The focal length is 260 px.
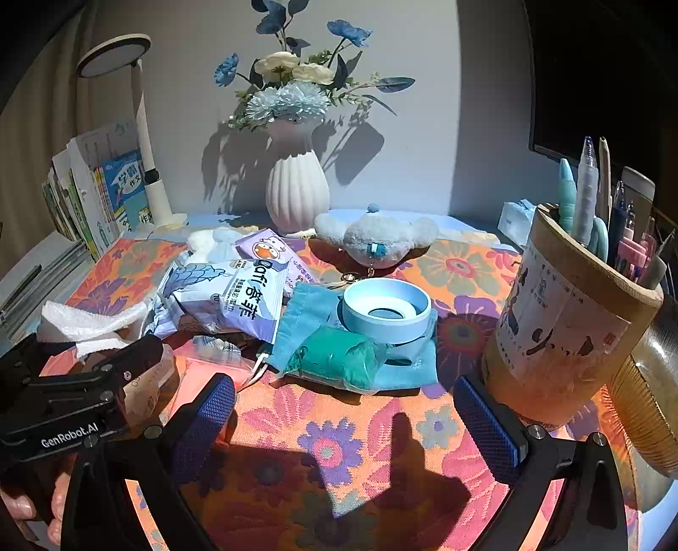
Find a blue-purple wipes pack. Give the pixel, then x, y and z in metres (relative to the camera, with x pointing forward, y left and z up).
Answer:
[237, 297], at (0.169, 0.071, 0.002)

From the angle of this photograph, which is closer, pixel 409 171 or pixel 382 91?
pixel 382 91

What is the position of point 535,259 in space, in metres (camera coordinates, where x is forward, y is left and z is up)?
(0.106, -0.099, 0.021)

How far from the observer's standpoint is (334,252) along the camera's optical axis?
315 millimetres

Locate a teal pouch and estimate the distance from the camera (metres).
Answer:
(339, 356), 0.148 metres

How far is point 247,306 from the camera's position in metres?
0.169

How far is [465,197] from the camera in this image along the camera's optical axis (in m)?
0.407

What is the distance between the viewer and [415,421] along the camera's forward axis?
14.6 centimetres

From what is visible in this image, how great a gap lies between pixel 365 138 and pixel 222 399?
0.433m

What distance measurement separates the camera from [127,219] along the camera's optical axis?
42.9 cm

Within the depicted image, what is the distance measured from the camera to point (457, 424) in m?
0.140

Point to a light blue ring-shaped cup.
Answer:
[386,310]

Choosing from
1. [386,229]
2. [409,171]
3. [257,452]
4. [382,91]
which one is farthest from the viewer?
[409,171]

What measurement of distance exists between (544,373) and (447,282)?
0.164 metres

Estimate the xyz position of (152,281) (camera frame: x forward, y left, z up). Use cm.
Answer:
(29.0, 26.2, 2.7)

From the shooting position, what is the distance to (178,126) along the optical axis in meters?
0.387

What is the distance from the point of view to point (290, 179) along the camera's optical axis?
12.12 inches

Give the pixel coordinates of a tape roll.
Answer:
[648, 407]

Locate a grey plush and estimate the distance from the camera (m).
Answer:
(377, 242), 0.237 m

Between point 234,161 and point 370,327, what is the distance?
463mm

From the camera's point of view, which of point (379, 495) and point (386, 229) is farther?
point (386, 229)

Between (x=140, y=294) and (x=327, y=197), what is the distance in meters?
0.290

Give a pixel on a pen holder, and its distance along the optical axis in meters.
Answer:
[564,322], 0.089 meters
